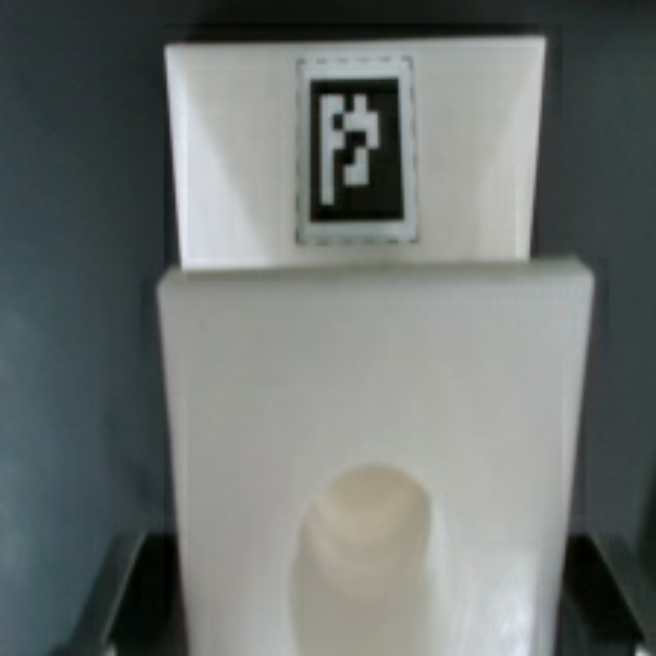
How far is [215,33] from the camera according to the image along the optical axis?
4.47 inches

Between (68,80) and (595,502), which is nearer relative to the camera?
(68,80)

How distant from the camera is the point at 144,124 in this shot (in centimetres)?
11.8

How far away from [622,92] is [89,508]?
0.527ft

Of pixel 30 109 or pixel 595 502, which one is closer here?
pixel 30 109

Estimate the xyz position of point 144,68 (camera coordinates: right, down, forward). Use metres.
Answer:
(-0.047, -0.036, 0.115)

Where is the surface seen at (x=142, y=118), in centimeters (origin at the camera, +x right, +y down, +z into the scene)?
(-4.8, -2.9, 11.8)

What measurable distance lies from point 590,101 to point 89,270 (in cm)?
13.3

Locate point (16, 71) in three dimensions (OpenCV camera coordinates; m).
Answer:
(-0.079, -0.035, 0.116)

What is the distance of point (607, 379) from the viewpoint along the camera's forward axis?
0.430 ft

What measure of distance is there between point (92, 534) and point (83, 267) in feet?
0.156

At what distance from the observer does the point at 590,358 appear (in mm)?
130

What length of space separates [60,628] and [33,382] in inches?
1.90

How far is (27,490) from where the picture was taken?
0.138 m

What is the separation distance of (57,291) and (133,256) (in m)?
0.022

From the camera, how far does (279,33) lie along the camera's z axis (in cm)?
11.4

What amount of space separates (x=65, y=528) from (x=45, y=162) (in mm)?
62

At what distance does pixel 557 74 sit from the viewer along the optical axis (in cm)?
11.6

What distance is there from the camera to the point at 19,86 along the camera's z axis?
0.382 feet

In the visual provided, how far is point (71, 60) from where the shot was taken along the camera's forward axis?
0.115 metres
